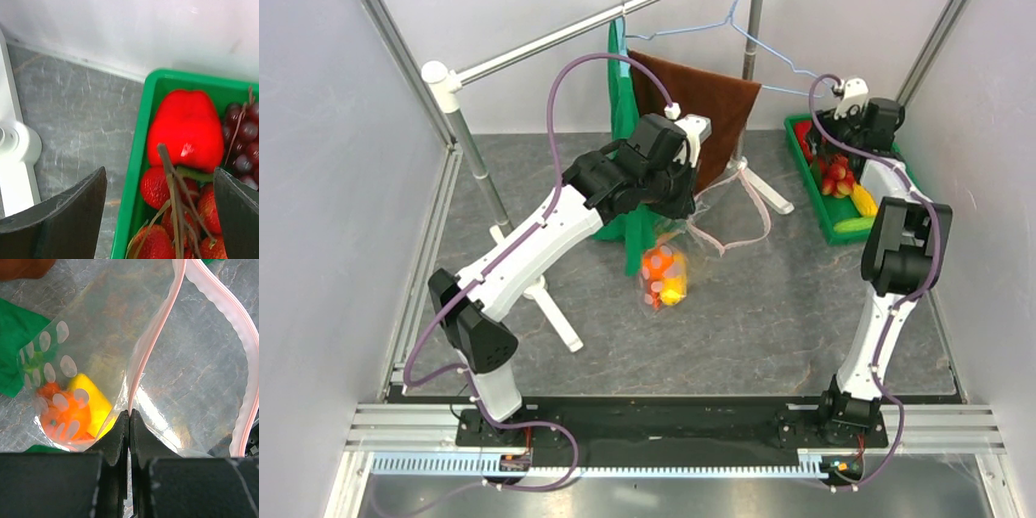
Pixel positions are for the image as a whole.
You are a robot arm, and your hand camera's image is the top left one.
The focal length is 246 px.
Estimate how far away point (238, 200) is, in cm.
10.1
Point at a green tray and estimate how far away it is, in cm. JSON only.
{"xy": [131, 192], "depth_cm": 21.3}
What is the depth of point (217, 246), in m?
0.194
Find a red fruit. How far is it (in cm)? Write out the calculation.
Position in the image: (185, 132)
Edge pixels: (151, 125), (222, 133)
Span in the image = √((222 − 151)² + (133 − 125)²) = 71 px
Physical span ≈ 6.8 cm
Depth = focal length × physical span ÷ span in the image = 246 × 6.8 ÷ 71 = 23.6 cm
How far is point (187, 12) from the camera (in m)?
0.226
